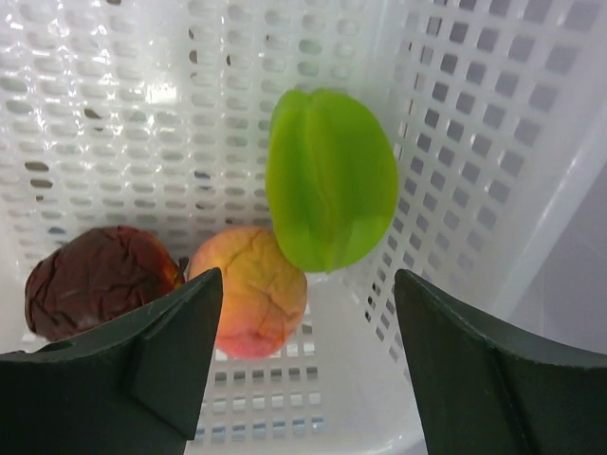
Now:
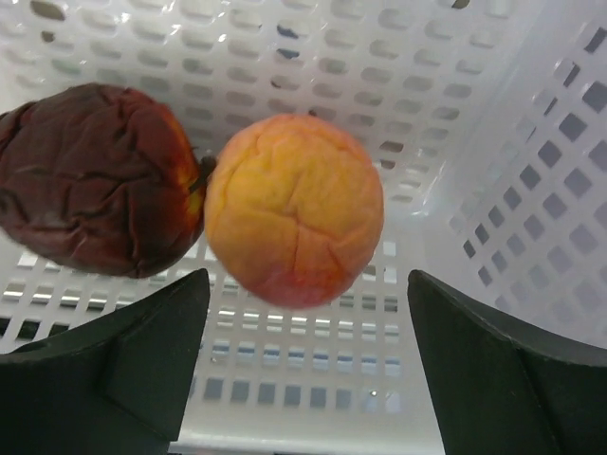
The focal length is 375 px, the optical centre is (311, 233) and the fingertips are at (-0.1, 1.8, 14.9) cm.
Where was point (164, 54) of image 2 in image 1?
[121, 198]
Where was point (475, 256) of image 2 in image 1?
[371, 320]
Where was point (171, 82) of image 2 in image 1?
[127, 215]
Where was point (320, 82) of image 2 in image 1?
[228, 201]
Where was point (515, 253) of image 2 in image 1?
[391, 313]
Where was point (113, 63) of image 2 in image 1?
[86, 207]
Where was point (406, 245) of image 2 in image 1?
[319, 316]
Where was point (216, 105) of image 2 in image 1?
[161, 225]
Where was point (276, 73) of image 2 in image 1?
[198, 200]
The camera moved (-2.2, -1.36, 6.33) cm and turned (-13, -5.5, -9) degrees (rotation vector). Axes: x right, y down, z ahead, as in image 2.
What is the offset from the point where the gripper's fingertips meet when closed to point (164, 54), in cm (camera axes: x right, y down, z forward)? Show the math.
Same point in image 1: (121, 198)
Lens distortion: small
With the camera's turn undone = (121, 198) rotated by (13, 5.5, 9) degrees = (170, 85)
Disparity in y = 85 - 54 = 31 px
Pixels from centre = 85 - 233 = -148 px
Depth = (focal length * move down - pixels from centre * move ahead) / disparity = (375 * (-1.36) - (-148) * 6.33) / 31 = (-510 - (-936.84)) / 31 = 426.84 / 31 = 13.8 cm
Right of the camera = (x - centre x) * depth / focal length = (164 - 311) * 13.8 / 375 = -5.4 cm
Down from the camera = (y - centre y) * depth / focal length = (54 - 233) * 13.8 / 375 = -6.6 cm
From the fingertips = (right, down, depth) - fingertips = (-5.4, -6.6, 13.8) - (-0.1, 1.8, 14.9) = (-5.3, -8.4, -1.1) cm
If I closed now, would that point be between the fingertips? no
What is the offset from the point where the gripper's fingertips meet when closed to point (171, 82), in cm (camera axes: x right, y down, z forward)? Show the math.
Same point in image 1: (127, 215)
Lens distortion: small
With the camera's turn undone = (127, 215) rotated by (13, 5.5, 9) degrees = (174, 104)
Disparity in y = 104 - 82 = 22 px
Pixels from centre = 104 - 233 = -129 px
Depth = (focal length * move down - pixels from centre * move ahead) / disparity = (375 * (-1.36) - (-129) * 6.33) / 22 = (-510 - (-816.57)) / 22 = 306.57 / 22 = 13.9 cm
Right of the camera = (x - centre x) * depth / focal length = (171 - 311) * 13.9 / 375 = -5.2 cm
Down from the camera = (y - centre y) * depth / focal length = (82 - 233) * 13.9 / 375 = -5.6 cm
From the fingertips = (right, down, depth) - fingertips = (-5.2, -5.6, 13.9) - (-0.1, 1.8, 14.9) = (-5.1, -7.4, -1.0) cm
If I closed now, would that point be between the fingertips? no
